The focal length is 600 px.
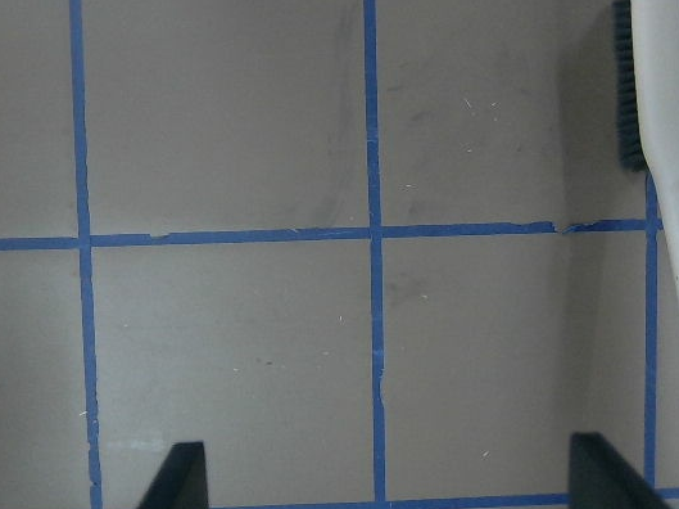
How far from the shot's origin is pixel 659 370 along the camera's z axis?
52.3cm

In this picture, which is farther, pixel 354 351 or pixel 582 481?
pixel 354 351

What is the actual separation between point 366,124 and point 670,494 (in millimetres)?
423

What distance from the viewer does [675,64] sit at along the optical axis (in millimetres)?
448

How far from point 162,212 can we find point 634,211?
401 millimetres

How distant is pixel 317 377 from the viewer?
515mm

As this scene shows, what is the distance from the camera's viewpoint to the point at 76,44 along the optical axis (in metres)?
0.483

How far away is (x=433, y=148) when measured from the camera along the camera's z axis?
1.639 ft

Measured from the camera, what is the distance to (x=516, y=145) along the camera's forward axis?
50.1 centimetres

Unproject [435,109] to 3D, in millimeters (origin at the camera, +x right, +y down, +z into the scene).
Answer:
(81, -121, 497)

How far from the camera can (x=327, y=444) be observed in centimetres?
52.1

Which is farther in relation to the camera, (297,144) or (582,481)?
(297,144)

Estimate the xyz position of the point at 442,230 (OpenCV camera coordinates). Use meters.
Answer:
(0.087, -0.020, 0.506)

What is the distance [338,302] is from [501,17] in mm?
275

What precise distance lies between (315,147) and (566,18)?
23.6cm

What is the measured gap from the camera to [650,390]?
0.525 meters

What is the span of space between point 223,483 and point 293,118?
0.319 m

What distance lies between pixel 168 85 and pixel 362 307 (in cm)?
24.6

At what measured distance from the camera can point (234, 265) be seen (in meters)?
0.504

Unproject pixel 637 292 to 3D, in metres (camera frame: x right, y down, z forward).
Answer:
(0.257, 0.033, 0.516)
